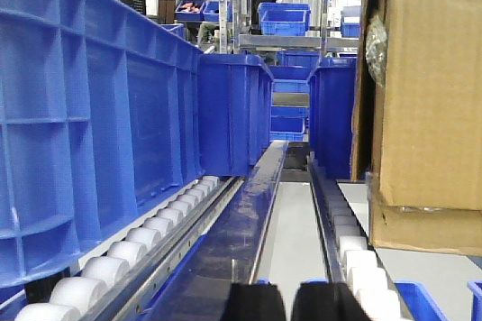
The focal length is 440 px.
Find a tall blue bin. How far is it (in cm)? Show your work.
Position in the image: (235, 82)
Endpoints: (235, 55), (235, 174)
Span in the image = 174 − 55 = 119 px
Actual span ≈ 16.6 cm
Distance from the camera = focal length × actual span / span in the image = 440 × 16.6 / 119 = 61.4 cm
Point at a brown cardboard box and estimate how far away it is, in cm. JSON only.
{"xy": [471, 132], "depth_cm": 29.7}
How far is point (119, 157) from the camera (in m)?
0.327
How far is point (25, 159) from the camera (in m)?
0.222
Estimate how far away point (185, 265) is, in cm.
27.4
